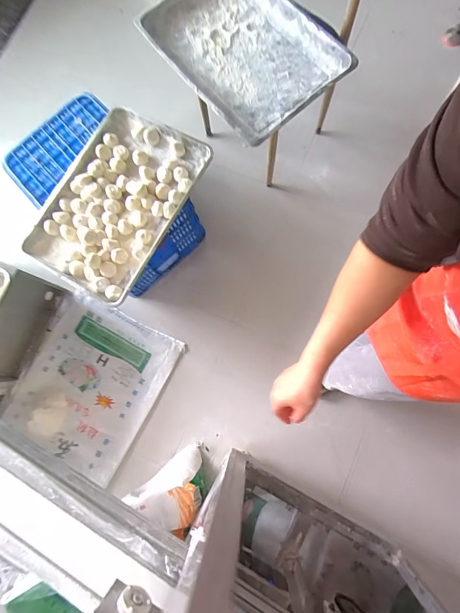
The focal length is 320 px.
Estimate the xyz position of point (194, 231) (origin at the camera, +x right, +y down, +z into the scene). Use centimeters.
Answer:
(-13.6, -28.7, 123.2)

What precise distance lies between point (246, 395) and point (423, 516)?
74.3cm

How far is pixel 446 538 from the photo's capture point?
1110 millimetres

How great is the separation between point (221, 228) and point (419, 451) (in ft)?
3.68

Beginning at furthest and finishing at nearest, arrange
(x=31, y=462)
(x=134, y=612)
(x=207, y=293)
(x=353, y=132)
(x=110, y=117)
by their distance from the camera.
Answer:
1. (x=353, y=132)
2. (x=207, y=293)
3. (x=110, y=117)
4. (x=31, y=462)
5. (x=134, y=612)

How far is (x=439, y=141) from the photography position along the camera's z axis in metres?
0.24

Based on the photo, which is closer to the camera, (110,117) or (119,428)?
(110,117)

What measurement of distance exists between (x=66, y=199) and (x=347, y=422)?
49.18 inches

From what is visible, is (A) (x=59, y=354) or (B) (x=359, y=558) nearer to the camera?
(B) (x=359, y=558)

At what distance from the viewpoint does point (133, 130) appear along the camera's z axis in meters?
1.07

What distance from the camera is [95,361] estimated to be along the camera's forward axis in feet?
4.21

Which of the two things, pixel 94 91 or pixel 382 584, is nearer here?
pixel 382 584

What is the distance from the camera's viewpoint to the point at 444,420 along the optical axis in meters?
1.16

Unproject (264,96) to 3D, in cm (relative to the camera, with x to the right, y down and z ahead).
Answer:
(10.0, -61.4, 94.7)

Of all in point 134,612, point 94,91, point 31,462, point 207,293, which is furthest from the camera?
point 94,91

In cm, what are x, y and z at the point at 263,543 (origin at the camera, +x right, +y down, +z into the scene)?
(11.5, 81.5, 111.2)

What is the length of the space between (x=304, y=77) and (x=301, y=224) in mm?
536

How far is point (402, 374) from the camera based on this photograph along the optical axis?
24.92 inches

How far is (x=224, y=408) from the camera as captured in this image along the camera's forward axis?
4.013 ft

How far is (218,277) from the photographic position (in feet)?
4.45

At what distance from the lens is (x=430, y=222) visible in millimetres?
265

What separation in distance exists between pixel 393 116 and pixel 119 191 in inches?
53.68

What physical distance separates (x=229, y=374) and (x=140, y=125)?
93.5cm
